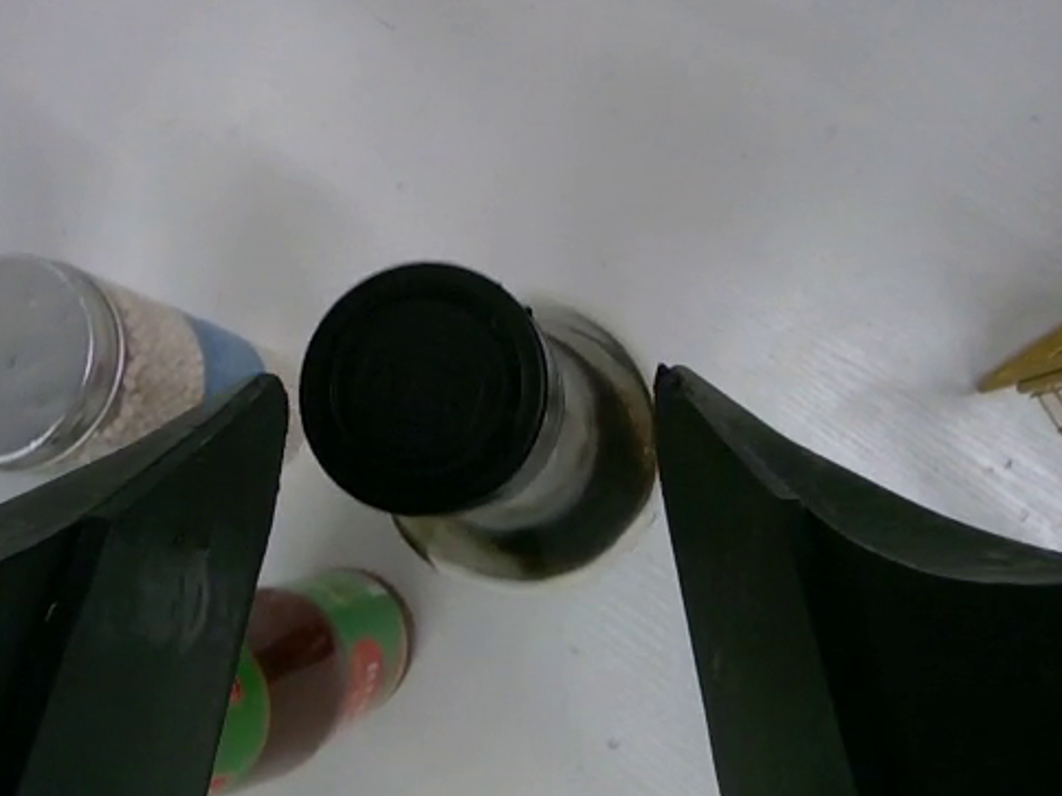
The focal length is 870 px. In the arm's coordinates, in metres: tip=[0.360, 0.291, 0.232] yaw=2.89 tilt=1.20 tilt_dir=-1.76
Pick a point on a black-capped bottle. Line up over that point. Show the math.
Black-capped bottle: at (425, 385)
Where the gripper would land: (468, 388)
Gap right in the picture ≈ 0.004 m
Gap up in the picture ≈ -0.009 m
Picture right, in the arm's axes = (cos(yaw), sin(yaw)) = (cos(2.89), sin(2.89)) = (-0.969, 0.249)
Picture up, in the arm's axes = (-sin(yaw), cos(yaw)) = (-0.249, -0.969)
Move = gap right × picture right + gap up × picture up = 0.004 × (-0.969, 0.249) + (-0.009) × (-0.249, -0.969) = (-0.002, 0.010) m
Goal = tip + move = (0.360, 0.291) + (-0.002, 0.010) = (0.358, 0.301) m
Length of the move = √((-0.002)² + 0.010²) = 0.010 m
Already lined up (within 0.02 m)? 0.010 < 0.02, so yes
